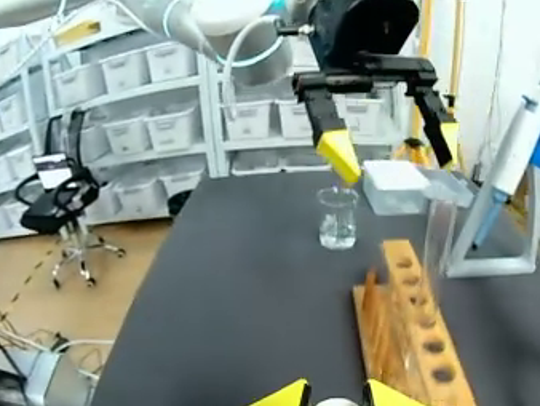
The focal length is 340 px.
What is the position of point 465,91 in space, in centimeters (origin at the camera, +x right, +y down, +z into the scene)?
(142.9, -92.1, 218.2)

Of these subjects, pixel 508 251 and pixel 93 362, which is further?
pixel 93 362

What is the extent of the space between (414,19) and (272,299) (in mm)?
370

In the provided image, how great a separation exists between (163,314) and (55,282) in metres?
1.86

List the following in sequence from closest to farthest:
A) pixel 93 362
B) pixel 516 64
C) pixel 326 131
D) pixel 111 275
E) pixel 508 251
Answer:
pixel 326 131 → pixel 508 251 → pixel 93 362 → pixel 111 275 → pixel 516 64

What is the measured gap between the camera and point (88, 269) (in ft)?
6.34

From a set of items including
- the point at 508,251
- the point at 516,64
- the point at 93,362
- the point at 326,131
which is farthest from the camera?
the point at 516,64

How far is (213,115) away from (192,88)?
15.03 inches

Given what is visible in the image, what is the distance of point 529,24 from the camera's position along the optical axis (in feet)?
6.03

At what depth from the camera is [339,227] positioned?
0.51 metres

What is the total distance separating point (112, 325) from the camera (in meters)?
1.48

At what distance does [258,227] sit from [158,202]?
172.7 cm

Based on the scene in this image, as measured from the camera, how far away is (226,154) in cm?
209.2

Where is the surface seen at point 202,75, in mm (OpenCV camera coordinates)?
(-413, -737, 1840)

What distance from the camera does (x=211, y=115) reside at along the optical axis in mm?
1946

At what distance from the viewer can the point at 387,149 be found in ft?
7.32

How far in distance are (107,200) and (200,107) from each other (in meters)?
0.91

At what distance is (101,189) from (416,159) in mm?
2064

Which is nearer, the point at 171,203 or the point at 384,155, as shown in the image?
the point at 171,203

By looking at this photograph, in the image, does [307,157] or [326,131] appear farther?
[307,157]

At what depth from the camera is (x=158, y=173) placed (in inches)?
88.22

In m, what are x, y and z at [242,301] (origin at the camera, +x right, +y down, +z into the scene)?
(-0.041, 0.132, 0.447)

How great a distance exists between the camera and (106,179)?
239.4cm
